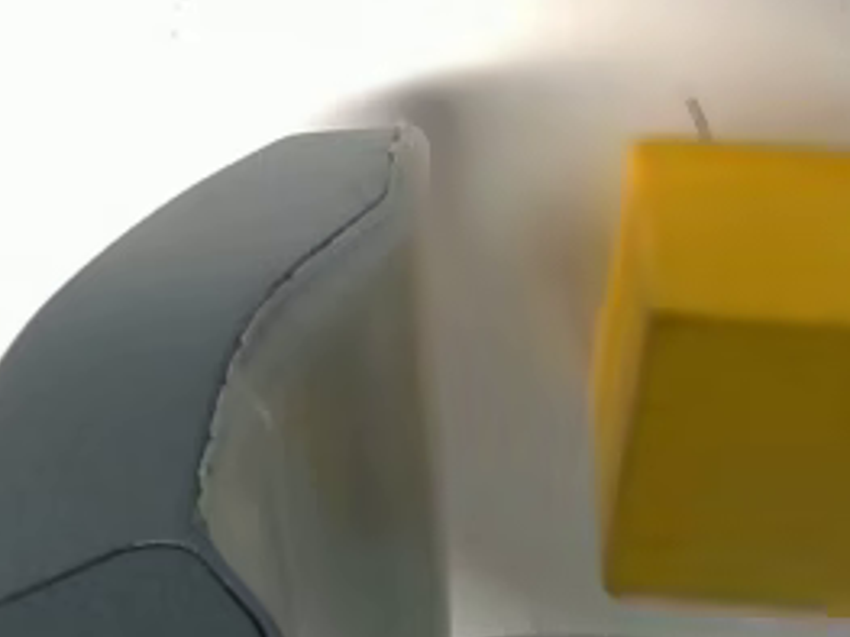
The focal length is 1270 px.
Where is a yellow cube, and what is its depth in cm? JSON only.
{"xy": [819, 350], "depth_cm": 12.4}
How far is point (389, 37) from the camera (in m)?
0.154
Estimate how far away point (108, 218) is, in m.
0.171
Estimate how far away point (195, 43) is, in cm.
15.6
